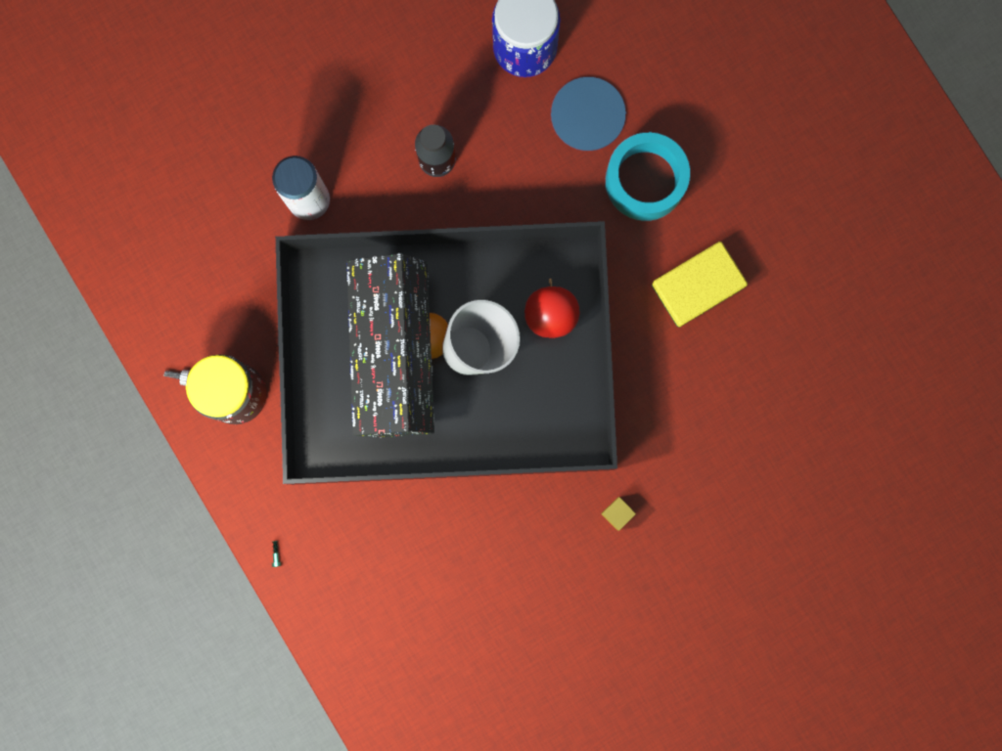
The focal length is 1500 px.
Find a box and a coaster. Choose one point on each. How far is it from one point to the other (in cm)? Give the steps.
Box: at (389, 346), depth ~ 175.8 cm
Coaster: at (588, 113), depth ~ 190.7 cm
Gap across the image ~ 38.4 cm
Depth gap = 190.7 - 175.8 = 14.9 cm
Distance = sqrt(gap across the image**2 + depth gap**2) = sqrt(38.4**2 + 14.9**2) = 41.2 cm
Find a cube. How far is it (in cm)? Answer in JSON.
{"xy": [617, 513], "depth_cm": 183.7}
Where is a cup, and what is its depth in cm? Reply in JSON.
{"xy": [480, 338], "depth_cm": 184.3}
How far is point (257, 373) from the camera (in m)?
1.863
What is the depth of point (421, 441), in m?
1.872
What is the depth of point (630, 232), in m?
1.897
